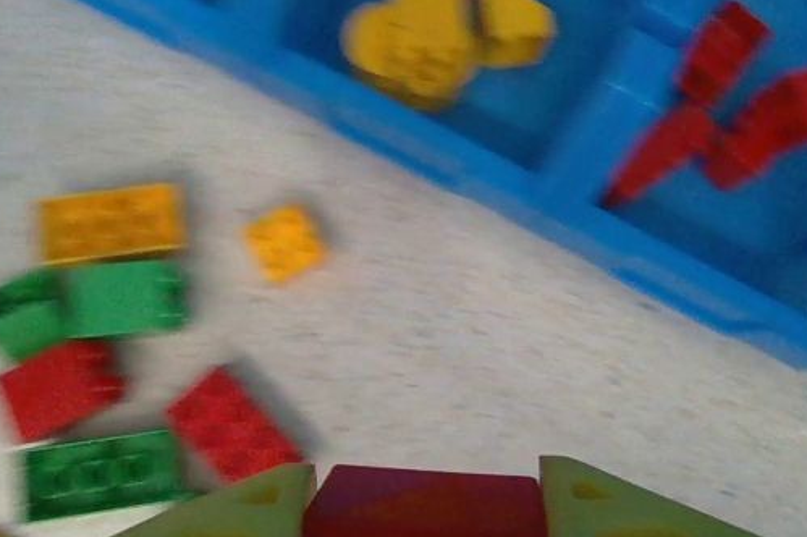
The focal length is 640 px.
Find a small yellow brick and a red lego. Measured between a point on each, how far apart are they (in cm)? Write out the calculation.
Small yellow brick: at (287, 243), depth ≈ 30.3 cm
Red lego: at (52, 392), depth ≈ 26.9 cm
Gap in the image plane ≈ 11.4 cm
Depth gap = 30.3 − 26.9 = 3.4 cm
Distance = √(gap in the image plane² + depth gap²) = √(11.4² + 3.4²) = 11.9 cm
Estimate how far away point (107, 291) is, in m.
0.28
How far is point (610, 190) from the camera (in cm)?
32.0
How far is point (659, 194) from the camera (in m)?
0.35
